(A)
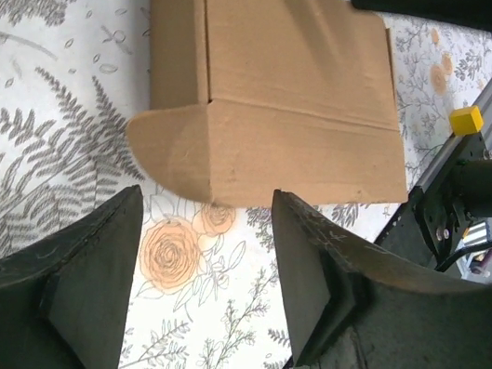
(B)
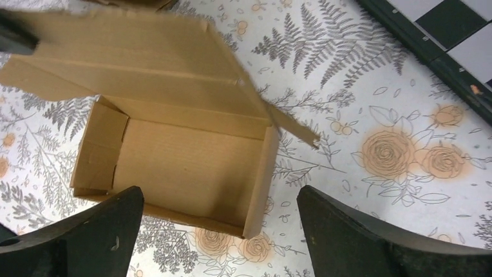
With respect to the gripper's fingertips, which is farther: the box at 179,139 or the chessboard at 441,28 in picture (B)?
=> The chessboard
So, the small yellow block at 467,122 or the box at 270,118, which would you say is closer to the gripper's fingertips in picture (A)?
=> The box
